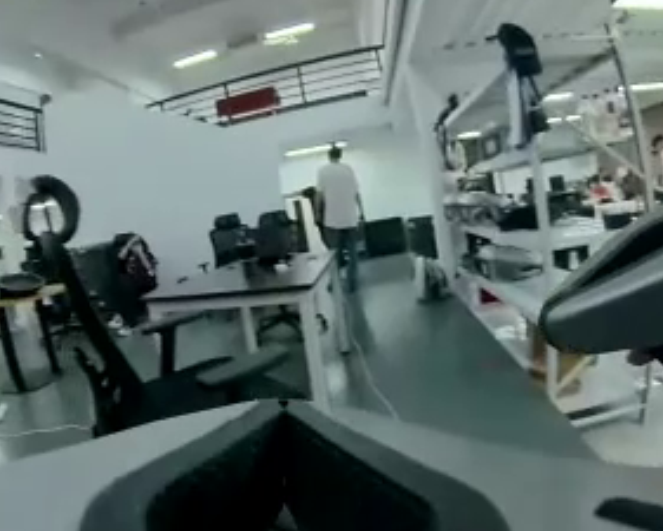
(1) please estimate depth for point (86, 107)
(Unit: meters) Format: JSON
Solution: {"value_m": 4.63}
(2) How far off is point (161, 189) from point (102, 197) in meters? Format: JSON
Solution: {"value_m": 1.10}
(3) Distance, point (423, 64) to point (102, 331) in meters? Format: JSON
Solution: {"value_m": 3.72}
(4) Is it the case that point (102, 331) is closer to the camera than point (147, 230)? Format: JSON
Solution: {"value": true}
(5) please estimate depth for point (102, 197)
(Unit: meters) Format: JSON
Solution: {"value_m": 4.79}
